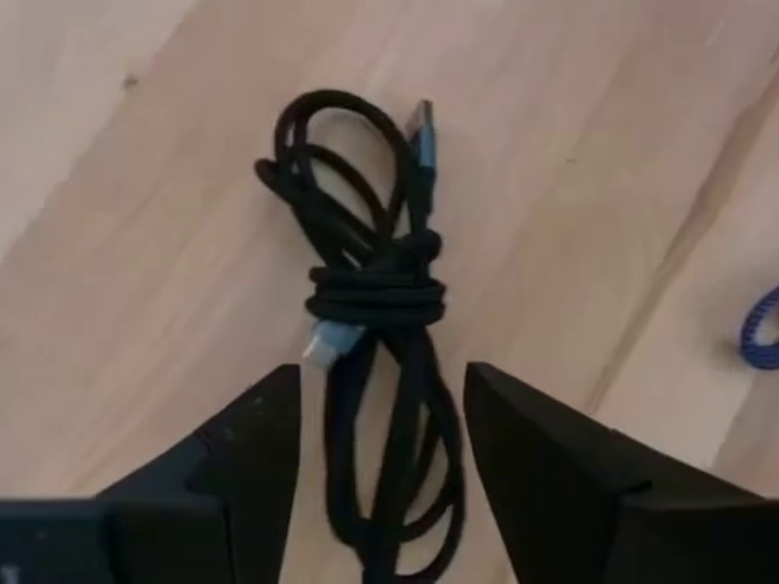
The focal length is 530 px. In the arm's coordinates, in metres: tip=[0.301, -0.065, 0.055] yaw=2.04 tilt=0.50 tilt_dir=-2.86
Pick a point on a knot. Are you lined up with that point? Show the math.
Knot: at (385, 294)
Where the gripper would land: (349, 383)
Error right in the picture ≈ 0.010 m
Error up in the picture ≈ 0.026 m
Picture right, in the arm's axes = (cos(yaw), sin(yaw)) = (cos(2.04), sin(2.04)) = (-0.452, 0.892)
Picture up, in the arm's axes = (-sin(yaw), cos(yaw)) = (-0.892, -0.452)
Move = error right × picture right + error up × picture up = 0.010 × (-0.452, 0.892) + 0.026 × (-0.892, -0.452) = (-0.028, -0.003) m
Goal = tip + move = (0.301, -0.065) + (-0.028, -0.003) = (0.273, -0.068) m
Length of the move = √((-0.028)² + (-0.003)²) = 0.028 m
Lined up (within 0.02 m)? 0.028 ≥ 0.02, so no
